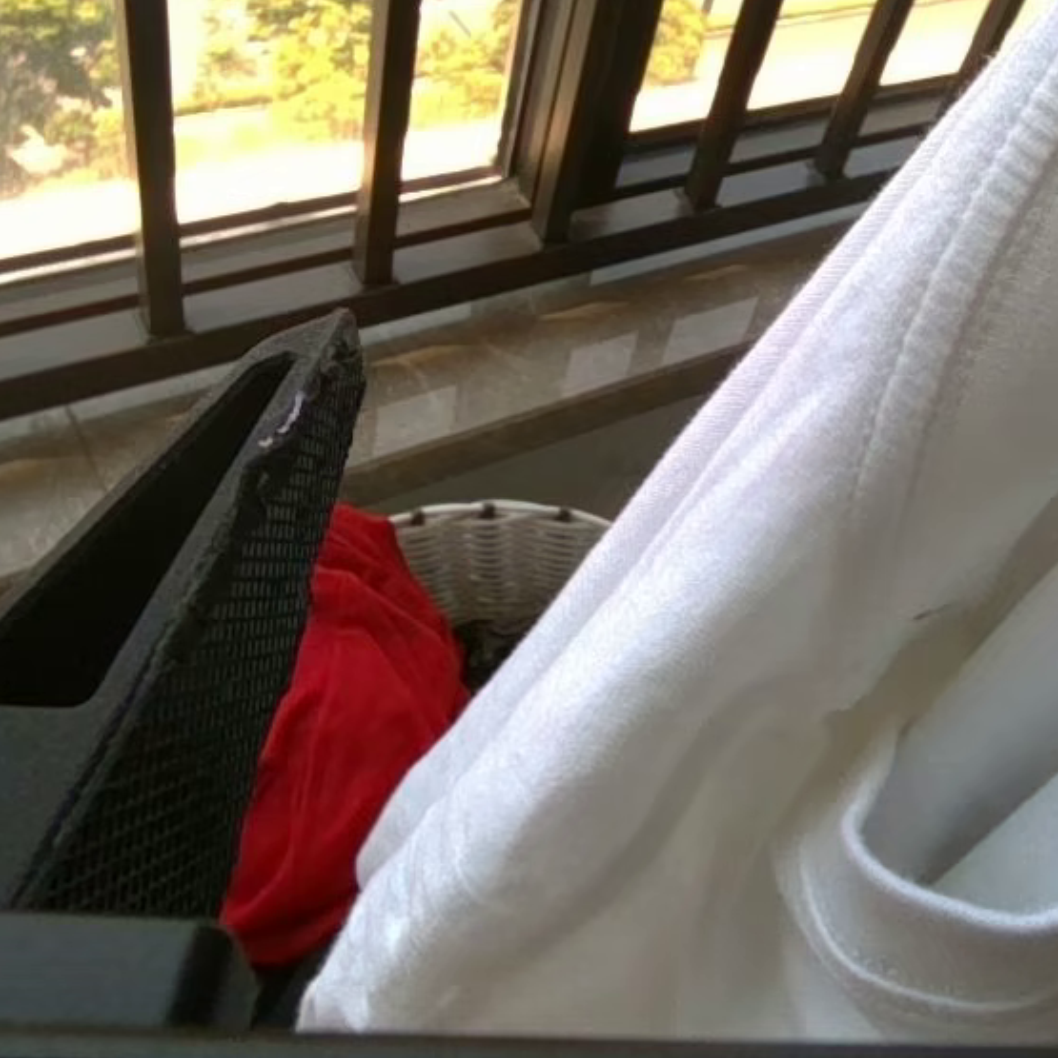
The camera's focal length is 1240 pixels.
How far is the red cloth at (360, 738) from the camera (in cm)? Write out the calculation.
Actual size ≈ 18.2 cm
Endpoints: (298, 959), (409, 568)
Size in the image = sqrt((409 - 298)^2 + (959 - 568)^2) = 406 px
Distance from the camera = focal length * actual size / size in the image = 1240 * 18.2 / 406 = 55.6 cm
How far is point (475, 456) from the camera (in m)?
0.811
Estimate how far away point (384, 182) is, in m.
0.715
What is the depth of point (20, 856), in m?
0.068
